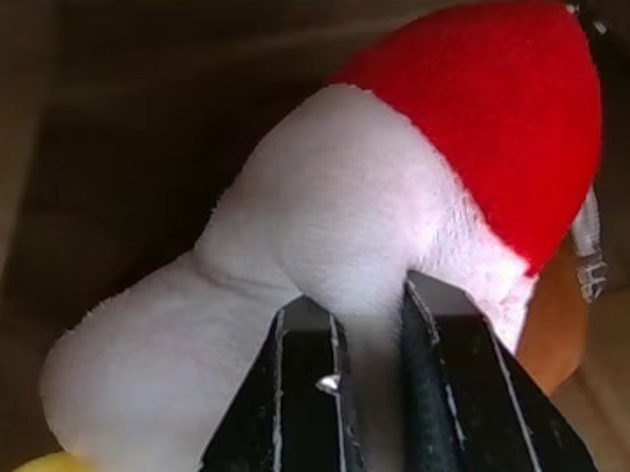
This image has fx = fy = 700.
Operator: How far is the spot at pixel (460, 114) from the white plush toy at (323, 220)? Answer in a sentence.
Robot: I'd say 29 millimeters.
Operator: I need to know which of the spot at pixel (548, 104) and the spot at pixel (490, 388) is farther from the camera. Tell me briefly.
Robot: The spot at pixel (548, 104), by depth.
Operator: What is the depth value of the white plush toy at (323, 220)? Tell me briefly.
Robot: Maybe 96 millimeters.
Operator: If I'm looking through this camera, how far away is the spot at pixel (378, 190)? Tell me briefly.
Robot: Depth: 97 millimeters.
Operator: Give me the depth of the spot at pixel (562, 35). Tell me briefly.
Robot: Estimated at 116 millimeters.
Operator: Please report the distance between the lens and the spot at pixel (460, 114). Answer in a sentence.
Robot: Its depth is about 106 millimeters.
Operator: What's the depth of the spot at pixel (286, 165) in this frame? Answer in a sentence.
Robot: The depth is 104 millimeters.
